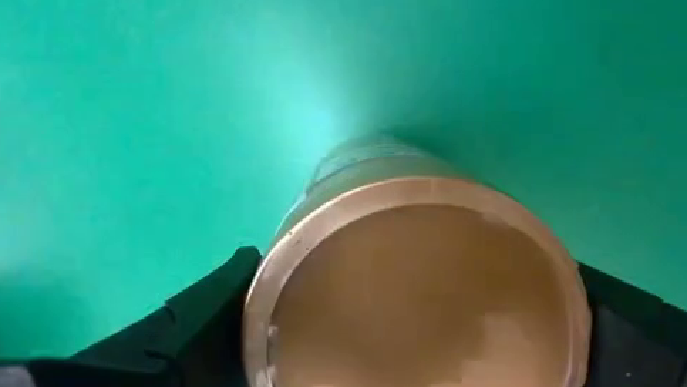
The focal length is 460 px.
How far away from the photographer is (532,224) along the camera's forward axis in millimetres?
73

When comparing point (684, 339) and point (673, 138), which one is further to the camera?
point (673, 138)

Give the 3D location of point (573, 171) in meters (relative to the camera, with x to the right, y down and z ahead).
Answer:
(0.091, -0.009, 0.180)

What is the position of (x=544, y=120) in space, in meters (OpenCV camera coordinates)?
(0.079, -0.029, 0.179)

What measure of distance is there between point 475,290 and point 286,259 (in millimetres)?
32

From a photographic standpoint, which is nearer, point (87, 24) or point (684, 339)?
point (684, 339)

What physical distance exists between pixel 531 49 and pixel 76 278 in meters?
0.242

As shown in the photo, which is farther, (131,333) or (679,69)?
(679,69)

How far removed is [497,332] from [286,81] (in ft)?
0.486

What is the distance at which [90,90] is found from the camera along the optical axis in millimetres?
218

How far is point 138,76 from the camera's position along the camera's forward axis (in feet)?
0.693

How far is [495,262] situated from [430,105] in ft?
0.397

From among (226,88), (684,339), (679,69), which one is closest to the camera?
(684,339)

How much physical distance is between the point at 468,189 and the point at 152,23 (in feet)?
0.606

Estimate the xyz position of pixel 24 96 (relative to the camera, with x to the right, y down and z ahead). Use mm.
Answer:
(-156, -48, 226)

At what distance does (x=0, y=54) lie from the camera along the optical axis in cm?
22.4

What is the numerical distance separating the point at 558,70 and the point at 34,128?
9.49 inches

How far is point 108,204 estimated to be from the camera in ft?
0.746

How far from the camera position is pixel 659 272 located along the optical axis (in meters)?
0.180

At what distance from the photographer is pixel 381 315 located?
7.9 centimetres

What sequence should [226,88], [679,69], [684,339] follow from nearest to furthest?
[684,339]
[679,69]
[226,88]

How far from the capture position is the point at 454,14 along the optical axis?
0.179 meters

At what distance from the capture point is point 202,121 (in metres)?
0.209
